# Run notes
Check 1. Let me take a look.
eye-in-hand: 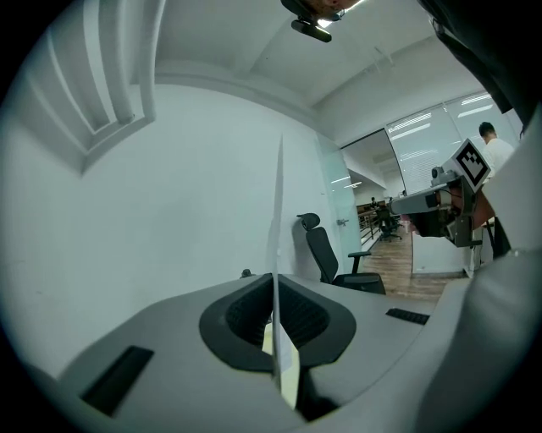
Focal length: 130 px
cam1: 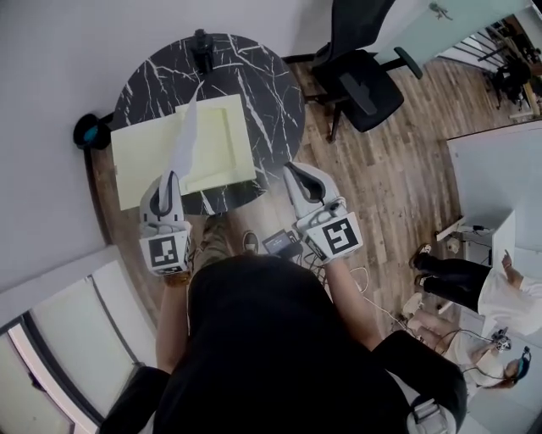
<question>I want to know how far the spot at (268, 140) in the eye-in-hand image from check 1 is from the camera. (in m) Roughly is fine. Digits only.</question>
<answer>1.3</answer>
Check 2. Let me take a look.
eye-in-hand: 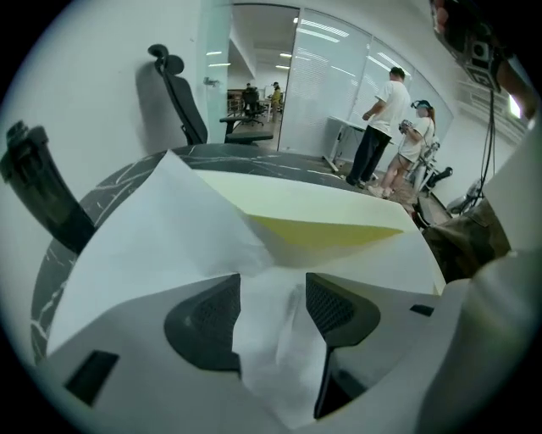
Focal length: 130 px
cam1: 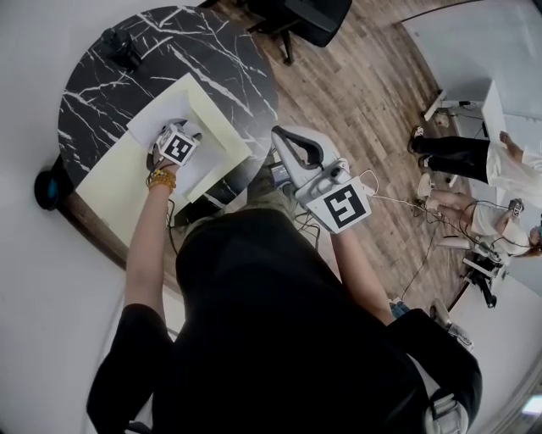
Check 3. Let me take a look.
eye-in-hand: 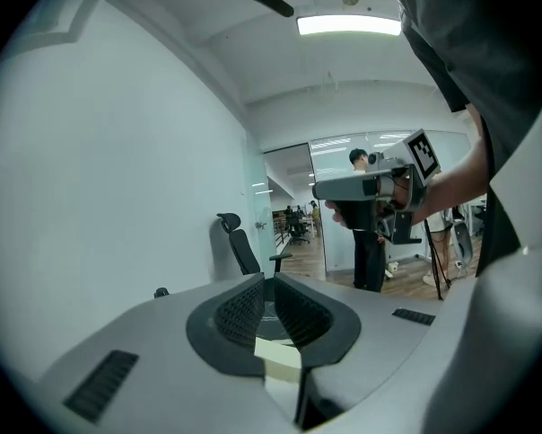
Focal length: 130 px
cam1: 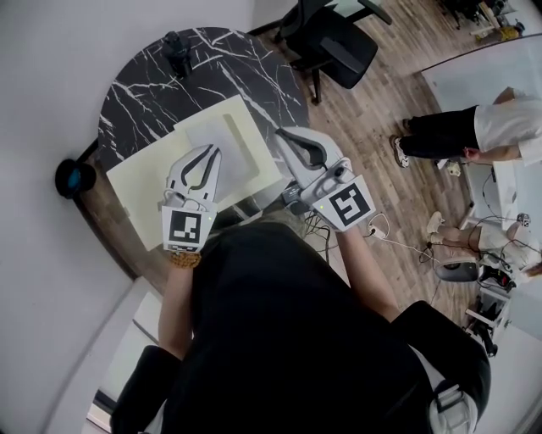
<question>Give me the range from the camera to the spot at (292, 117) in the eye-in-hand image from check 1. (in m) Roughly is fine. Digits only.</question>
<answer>1.7</answer>
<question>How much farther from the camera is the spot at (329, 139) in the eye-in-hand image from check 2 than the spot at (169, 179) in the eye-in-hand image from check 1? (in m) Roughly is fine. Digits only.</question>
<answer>1.2</answer>
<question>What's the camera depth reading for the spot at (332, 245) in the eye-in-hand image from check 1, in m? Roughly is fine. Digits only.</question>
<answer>1.6</answer>
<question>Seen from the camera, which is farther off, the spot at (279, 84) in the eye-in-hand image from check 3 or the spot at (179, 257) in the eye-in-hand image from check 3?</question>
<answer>spot at (279, 84) in the eye-in-hand image from check 3</answer>
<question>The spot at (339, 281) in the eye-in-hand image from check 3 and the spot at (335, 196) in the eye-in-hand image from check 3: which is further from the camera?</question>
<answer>spot at (339, 281) in the eye-in-hand image from check 3</answer>
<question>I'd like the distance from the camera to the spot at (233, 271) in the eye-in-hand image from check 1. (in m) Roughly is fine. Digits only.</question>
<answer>0.9</answer>
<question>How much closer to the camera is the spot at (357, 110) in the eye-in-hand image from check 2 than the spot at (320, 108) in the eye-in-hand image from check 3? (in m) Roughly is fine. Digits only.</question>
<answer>0.6</answer>
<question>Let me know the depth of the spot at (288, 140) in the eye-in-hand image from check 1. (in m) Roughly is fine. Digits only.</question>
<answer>1.5</answer>
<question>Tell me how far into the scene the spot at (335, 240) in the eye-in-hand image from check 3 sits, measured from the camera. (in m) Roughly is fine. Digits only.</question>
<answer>2.3</answer>
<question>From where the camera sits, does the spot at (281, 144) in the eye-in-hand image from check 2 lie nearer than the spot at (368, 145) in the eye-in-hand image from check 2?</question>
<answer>No</answer>
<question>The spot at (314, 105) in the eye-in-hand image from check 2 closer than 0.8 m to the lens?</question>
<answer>No</answer>
